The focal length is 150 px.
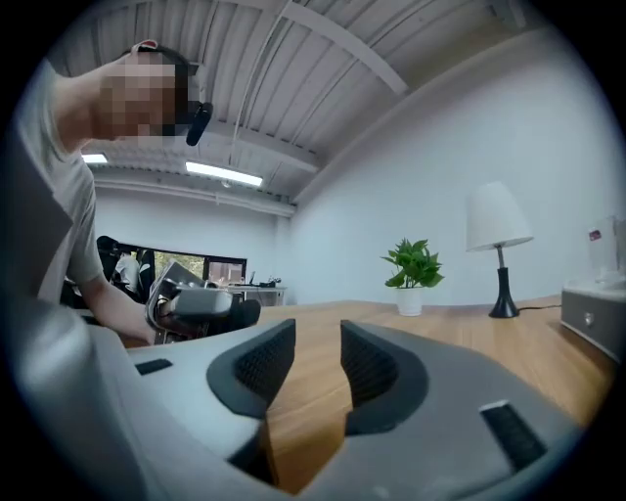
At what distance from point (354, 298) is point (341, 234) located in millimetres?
782

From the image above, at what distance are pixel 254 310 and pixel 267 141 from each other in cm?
244.8

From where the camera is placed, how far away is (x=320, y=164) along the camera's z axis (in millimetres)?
2250

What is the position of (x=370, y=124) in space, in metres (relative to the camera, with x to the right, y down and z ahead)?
(0.673, -1.464, 1.400)

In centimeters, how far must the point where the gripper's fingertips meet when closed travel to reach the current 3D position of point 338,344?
23.2

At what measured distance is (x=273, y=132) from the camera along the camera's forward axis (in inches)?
73.11

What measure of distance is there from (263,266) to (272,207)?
4.241ft

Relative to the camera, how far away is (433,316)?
1.251ft

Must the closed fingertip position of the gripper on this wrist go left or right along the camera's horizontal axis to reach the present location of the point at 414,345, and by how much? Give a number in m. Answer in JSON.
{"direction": "right", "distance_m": 0.057}

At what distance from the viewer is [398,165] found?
119.7 cm

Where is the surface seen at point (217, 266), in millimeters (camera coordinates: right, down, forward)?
(-2032, 405, 2794)

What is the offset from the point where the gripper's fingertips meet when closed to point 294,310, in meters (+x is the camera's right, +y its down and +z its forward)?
(-0.075, 0.221, 0.501)

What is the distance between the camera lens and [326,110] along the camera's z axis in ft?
5.037

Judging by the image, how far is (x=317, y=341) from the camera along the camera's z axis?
0.298 metres

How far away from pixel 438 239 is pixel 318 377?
118.3cm

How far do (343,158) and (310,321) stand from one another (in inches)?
85.42

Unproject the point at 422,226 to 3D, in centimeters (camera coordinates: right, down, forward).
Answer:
(85.2, -16.5, 100.6)

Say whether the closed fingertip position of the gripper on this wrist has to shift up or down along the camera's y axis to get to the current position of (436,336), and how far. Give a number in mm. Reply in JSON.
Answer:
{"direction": "down", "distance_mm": 145}

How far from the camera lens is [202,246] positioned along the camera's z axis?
2580 millimetres

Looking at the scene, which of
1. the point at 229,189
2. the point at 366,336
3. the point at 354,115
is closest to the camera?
the point at 366,336

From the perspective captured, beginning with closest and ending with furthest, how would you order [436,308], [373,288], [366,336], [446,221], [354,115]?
1. [366,336]
2. [436,308]
3. [446,221]
4. [373,288]
5. [354,115]

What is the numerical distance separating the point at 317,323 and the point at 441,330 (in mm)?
345

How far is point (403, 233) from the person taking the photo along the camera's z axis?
114.1cm

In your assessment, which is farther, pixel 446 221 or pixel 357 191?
pixel 357 191

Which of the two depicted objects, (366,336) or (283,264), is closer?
(366,336)

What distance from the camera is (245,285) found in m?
2.264
